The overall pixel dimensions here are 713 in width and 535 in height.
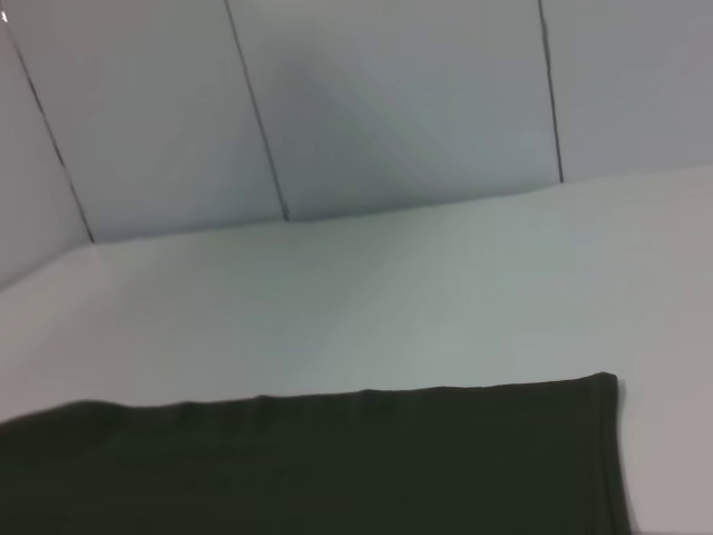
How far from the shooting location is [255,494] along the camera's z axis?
421 mm

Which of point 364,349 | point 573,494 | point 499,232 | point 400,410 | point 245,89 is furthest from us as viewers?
point 245,89

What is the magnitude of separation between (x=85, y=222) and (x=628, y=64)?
2.795 ft

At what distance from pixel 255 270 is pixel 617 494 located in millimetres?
560

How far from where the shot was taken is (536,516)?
0.354 meters

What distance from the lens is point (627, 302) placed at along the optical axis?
1.806ft

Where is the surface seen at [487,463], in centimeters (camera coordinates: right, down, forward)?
(7.4, 11.5, 40.2)

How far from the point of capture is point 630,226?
70.6 cm

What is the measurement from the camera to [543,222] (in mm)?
776

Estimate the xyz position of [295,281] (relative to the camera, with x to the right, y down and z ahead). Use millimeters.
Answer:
(-77, 13, 766)

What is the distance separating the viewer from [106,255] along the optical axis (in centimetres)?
104.8

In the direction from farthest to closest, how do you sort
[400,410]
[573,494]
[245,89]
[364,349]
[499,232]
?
[245,89]
[499,232]
[364,349]
[400,410]
[573,494]

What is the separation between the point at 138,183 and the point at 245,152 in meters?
0.200

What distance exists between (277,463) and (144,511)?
8.7 cm

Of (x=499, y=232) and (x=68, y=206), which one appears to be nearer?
(x=499, y=232)

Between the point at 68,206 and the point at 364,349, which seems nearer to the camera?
the point at 364,349

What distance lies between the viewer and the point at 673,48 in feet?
2.530

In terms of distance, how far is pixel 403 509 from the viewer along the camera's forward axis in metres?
0.380

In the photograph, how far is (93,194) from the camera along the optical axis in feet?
3.583

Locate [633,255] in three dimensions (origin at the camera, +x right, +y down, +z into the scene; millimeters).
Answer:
(252, -13, 634)

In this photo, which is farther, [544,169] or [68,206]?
[68,206]

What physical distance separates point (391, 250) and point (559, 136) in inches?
10.22

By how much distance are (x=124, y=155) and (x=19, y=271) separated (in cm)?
23.2
